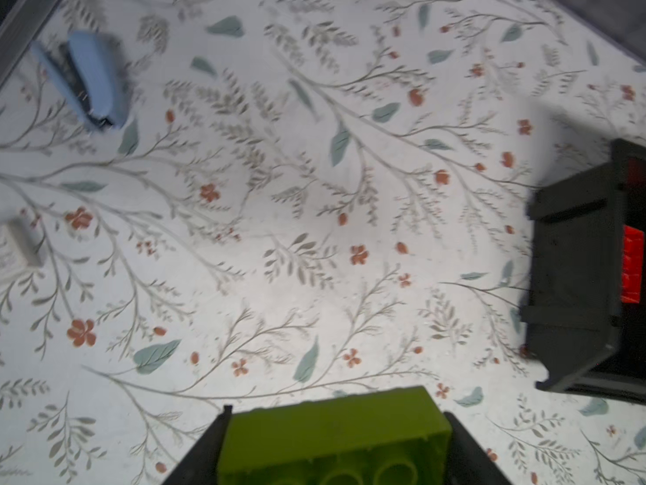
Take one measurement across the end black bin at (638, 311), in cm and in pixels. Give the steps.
Physical span ≈ 19.5 cm
Edge pixels: (638, 145), (638, 402)
Span in the image = 402 − 145 = 257 px
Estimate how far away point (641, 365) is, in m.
0.27
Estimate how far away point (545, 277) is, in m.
0.26
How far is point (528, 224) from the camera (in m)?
0.28
